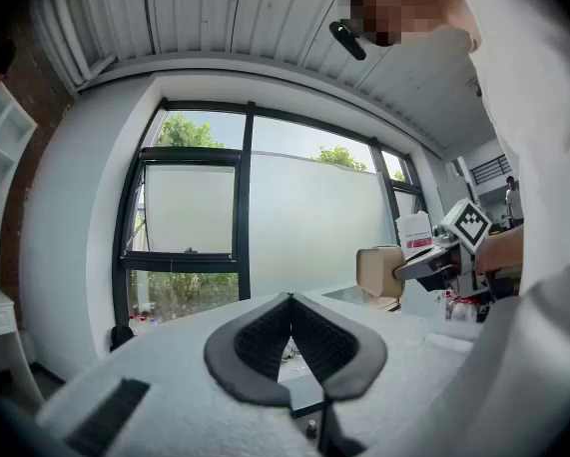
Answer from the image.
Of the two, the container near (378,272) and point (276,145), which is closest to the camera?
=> container near (378,272)
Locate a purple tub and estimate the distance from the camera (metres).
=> not in frame
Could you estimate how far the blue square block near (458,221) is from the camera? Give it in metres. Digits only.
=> blue square block not visible
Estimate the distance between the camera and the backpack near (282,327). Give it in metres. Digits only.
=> not found
